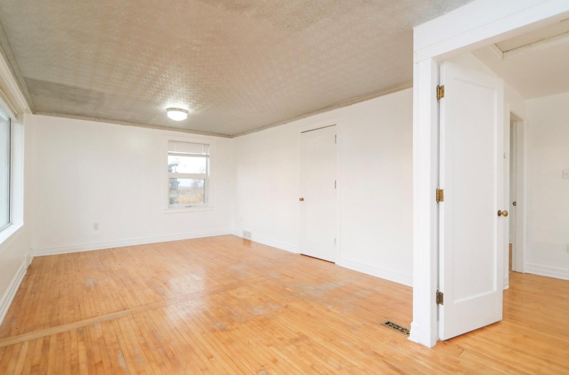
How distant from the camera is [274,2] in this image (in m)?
1.80

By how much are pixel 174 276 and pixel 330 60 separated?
3221 millimetres

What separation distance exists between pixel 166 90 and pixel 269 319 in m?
2.98

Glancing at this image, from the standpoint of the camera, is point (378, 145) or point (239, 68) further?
point (378, 145)

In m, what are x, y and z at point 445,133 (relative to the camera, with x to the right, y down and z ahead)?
(1.23, -0.41, 2.03)

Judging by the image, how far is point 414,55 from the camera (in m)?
2.08

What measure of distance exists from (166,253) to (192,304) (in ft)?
7.72

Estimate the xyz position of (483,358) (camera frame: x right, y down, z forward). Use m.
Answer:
(1.38, 1.18, 1.83)

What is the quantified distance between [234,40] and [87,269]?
379 cm

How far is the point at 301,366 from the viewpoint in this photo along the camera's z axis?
1.80 metres

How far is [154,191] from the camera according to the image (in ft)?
18.7

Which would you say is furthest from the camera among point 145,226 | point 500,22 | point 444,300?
point 145,226

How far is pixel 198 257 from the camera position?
457 centimetres

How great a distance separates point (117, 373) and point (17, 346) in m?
0.95

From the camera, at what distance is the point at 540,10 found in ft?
4.90

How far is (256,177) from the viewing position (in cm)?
597

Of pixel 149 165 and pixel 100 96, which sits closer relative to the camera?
pixel 100 96

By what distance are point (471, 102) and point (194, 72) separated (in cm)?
265

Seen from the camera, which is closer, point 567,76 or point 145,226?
point 567,76

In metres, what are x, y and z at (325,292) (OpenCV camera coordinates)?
(0.46, 1.18, 3.04)

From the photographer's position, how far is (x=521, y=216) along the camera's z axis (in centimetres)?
365

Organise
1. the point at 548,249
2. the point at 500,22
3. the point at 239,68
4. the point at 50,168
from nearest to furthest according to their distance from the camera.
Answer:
the point at 500,22, the point at 239,68, the point at 548,249, the point at 50,168

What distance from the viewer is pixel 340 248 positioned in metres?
4.05
